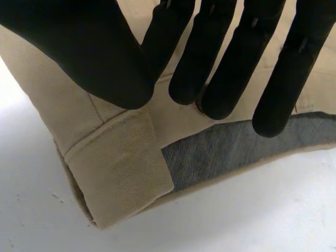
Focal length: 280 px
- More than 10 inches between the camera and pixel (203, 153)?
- no
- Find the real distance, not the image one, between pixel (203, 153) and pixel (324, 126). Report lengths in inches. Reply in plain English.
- Around 4.7 inches.
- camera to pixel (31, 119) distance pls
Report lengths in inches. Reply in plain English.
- Its depth is about 6.3 inches.
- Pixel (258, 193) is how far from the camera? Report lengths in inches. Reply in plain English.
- Somewhere near 7.6 inches.
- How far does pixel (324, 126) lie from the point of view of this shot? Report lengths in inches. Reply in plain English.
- Close to 9.0 inches.
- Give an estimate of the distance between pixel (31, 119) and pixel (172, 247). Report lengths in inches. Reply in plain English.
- ~4.3 inches
